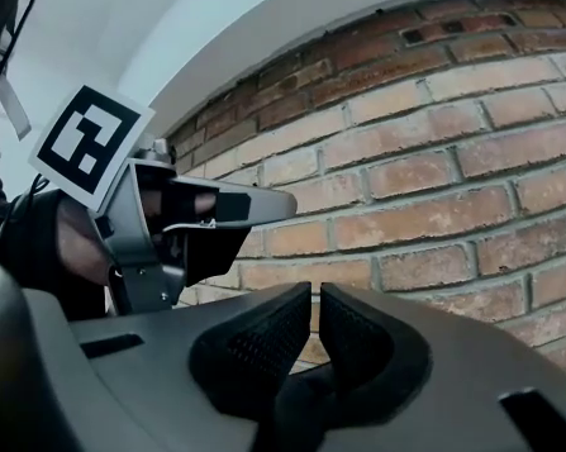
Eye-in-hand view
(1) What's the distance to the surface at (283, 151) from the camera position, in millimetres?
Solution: The surface at (283, 151) sits about 312 millimetres away.
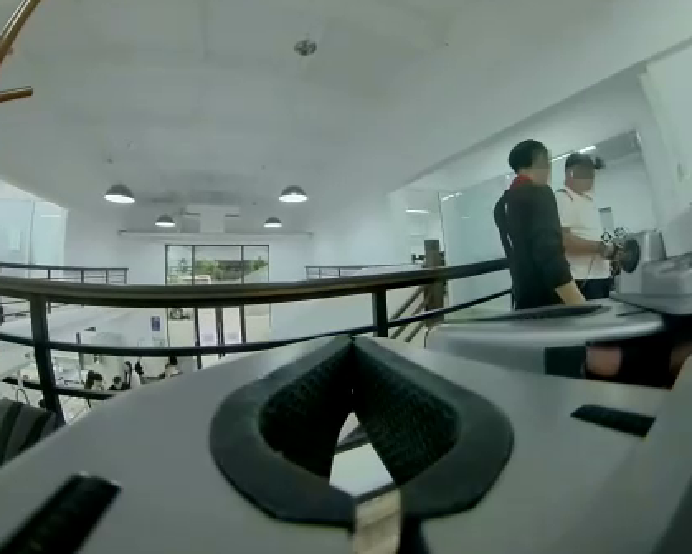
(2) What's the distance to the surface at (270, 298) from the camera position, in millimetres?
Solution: The surface at (270, 298) sits about 1033 millimetres away.
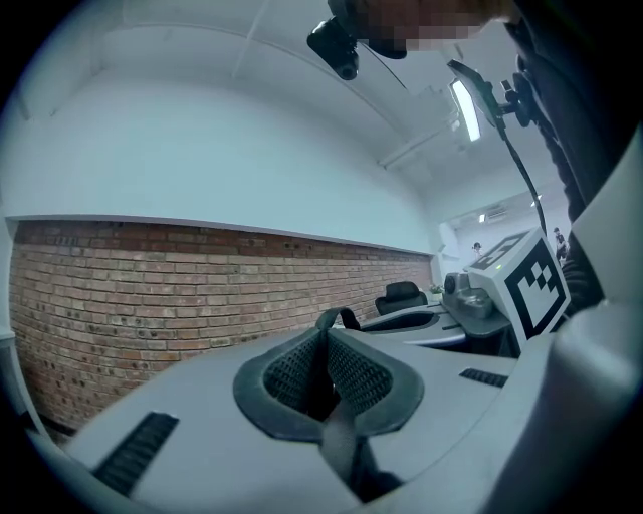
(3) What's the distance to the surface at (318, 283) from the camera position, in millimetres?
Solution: The surface at (318, 283) sits about 1139 millimetres away.
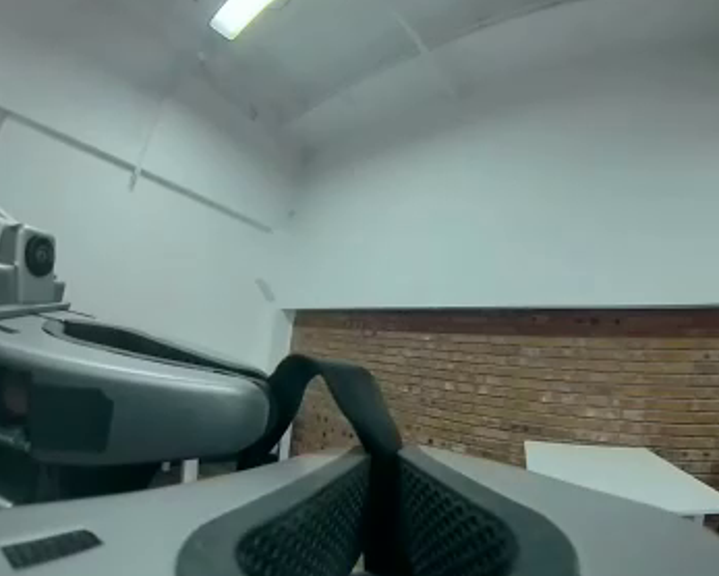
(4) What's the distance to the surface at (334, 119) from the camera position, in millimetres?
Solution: The surface at (334, 119) sits about 2736 millimetres away.
